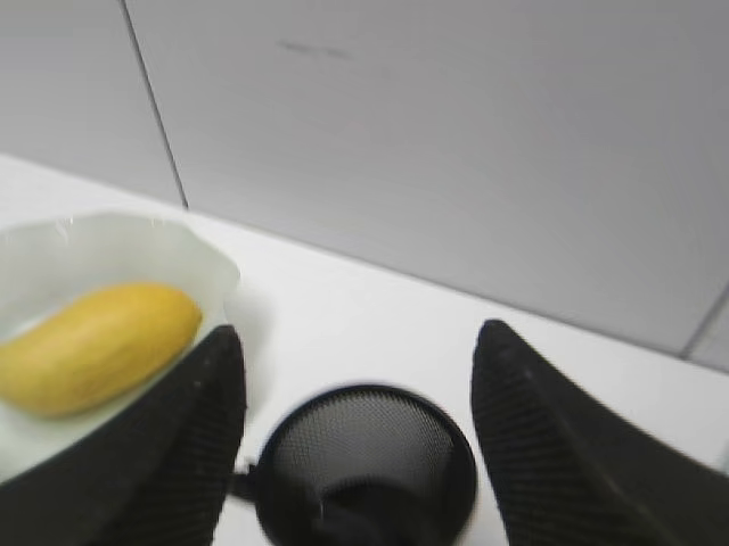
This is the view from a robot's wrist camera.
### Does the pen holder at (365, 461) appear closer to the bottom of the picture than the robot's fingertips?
yes

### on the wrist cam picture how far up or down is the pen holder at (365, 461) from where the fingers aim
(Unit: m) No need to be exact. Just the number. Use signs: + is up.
-0.10

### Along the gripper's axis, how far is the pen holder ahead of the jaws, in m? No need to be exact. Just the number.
0.07

